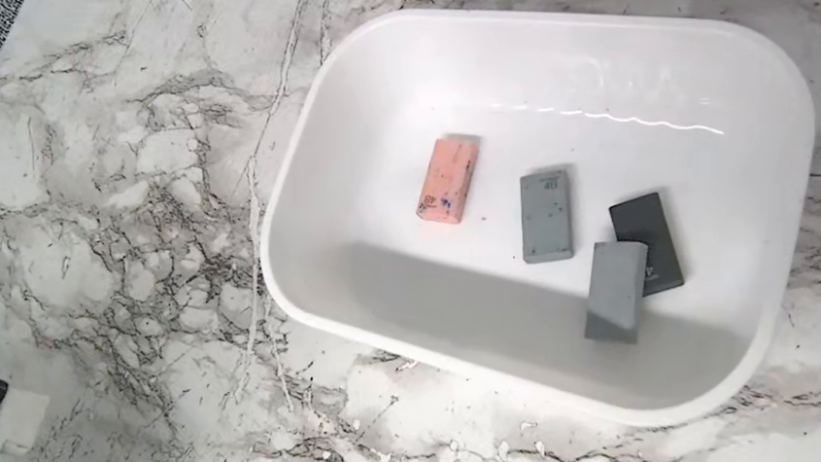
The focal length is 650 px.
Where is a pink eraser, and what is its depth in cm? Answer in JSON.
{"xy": [452, 159], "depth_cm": 37.8}
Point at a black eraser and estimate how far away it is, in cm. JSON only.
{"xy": [640, 224], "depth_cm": 32.5}
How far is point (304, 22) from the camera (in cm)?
47.9
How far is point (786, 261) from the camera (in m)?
0.241
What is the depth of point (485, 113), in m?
0.383
